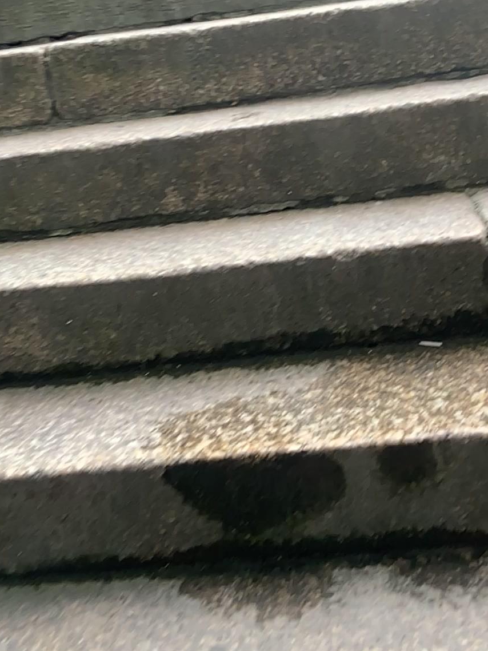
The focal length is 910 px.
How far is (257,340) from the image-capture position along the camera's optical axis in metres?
1.52

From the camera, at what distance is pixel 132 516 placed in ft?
4.22

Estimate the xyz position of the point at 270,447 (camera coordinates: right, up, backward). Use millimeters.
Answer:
(35, -164, -1218)

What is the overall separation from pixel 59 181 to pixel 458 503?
100cm

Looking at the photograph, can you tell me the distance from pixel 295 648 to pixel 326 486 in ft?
0.74

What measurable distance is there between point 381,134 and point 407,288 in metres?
0.37

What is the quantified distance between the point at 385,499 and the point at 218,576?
253mm

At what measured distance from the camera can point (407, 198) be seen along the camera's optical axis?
1.64 metres

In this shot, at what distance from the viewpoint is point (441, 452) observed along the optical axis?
117 centimetres

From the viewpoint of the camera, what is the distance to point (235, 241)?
158cm

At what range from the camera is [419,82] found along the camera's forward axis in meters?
1.86

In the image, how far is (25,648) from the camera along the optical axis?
1154mm

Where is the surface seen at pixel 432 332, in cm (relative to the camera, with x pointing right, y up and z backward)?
(31, -1, -146)

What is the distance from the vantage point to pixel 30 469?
128cm

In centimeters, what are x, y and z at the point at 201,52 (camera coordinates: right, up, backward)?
(-9, 59, -195)

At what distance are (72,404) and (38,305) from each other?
0.19m

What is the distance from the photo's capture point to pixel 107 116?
1.99 meters
